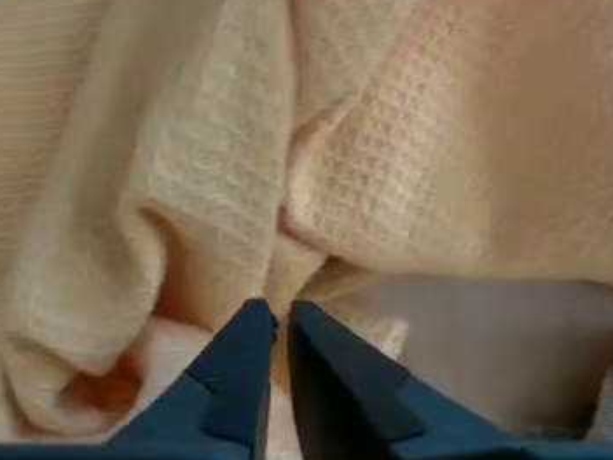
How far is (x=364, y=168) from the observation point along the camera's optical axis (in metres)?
0.141

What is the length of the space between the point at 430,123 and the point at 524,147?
25 mm

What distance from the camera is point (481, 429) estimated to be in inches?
2.48

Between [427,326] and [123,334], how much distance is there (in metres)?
0.086

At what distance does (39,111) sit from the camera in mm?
150

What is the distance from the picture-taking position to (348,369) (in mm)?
76

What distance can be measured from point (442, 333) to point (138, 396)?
0.087m

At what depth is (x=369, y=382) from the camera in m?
0.073

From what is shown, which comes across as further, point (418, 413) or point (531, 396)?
point (531, 396)

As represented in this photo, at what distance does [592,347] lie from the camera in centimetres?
17.4

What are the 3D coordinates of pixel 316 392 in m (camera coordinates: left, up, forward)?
(-0.001, -0.024, 0.083)

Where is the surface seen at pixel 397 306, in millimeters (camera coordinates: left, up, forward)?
(-25, -22, 166)

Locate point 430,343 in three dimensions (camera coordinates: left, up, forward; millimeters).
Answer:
(-35, -33, 168)

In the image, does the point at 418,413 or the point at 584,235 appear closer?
the point at 418,413

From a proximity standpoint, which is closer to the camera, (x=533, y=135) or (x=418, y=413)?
(x=418, y=413)

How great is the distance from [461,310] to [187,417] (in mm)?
121

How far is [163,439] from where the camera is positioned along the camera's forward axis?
2.25 inches

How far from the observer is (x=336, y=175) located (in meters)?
0.140

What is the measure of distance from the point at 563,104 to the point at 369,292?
0.069 metres

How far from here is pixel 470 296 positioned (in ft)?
0.554
